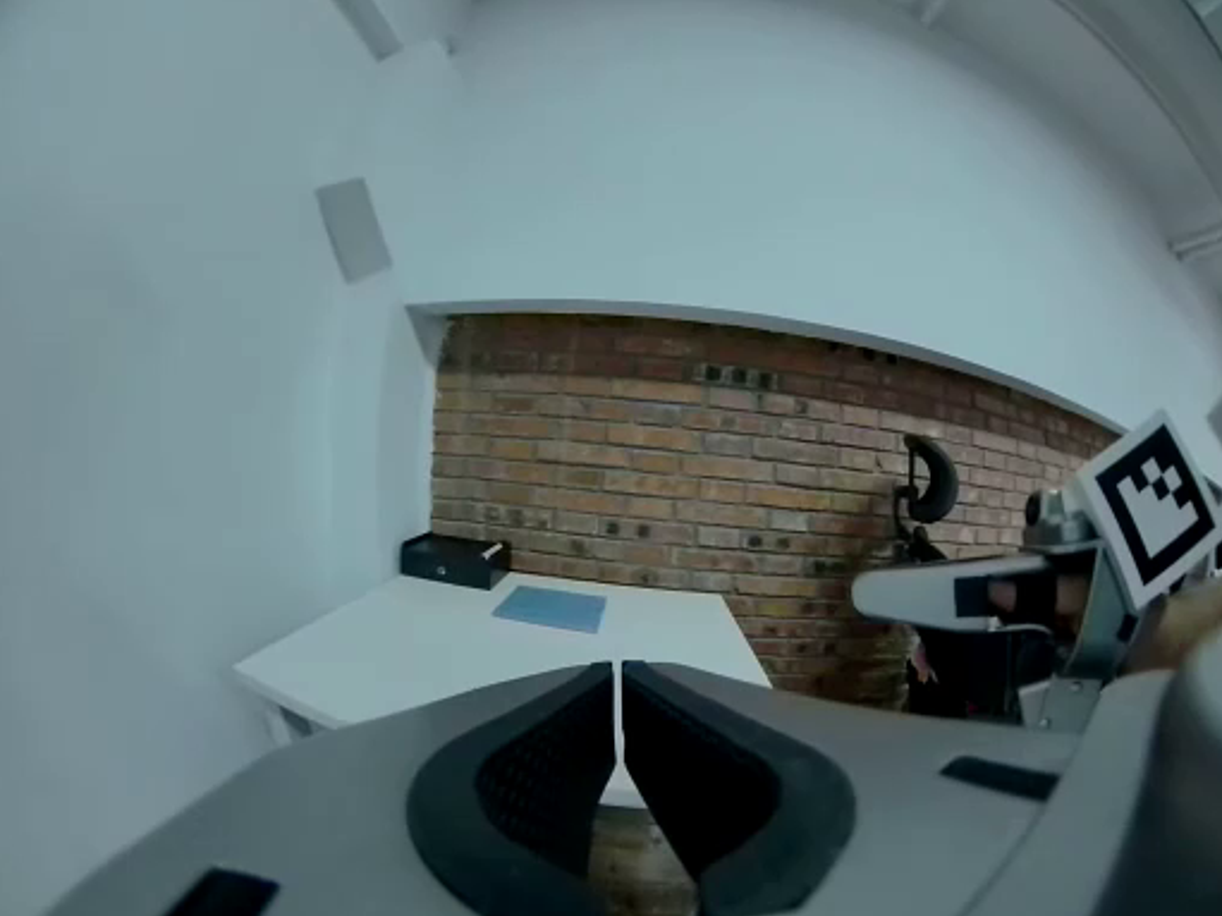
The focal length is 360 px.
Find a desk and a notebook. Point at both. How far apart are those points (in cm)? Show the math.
Desk: at (465, 630), depth ~ 61.4 cm
Notebook: at (551, 611), depth ~ 73.5 cm
Difference in the image plane ~ 14.2 cm
Depth difference = 73.5 - 61.4 = 12.1 cm
Straight-line distance = sqrt(difference in the image plane**2 + depth difference**2) = sqrt(14.2**2 + 12.1**2) = 18.7 cm
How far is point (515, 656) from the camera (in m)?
0.553
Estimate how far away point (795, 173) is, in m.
0.649
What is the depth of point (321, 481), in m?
0.714
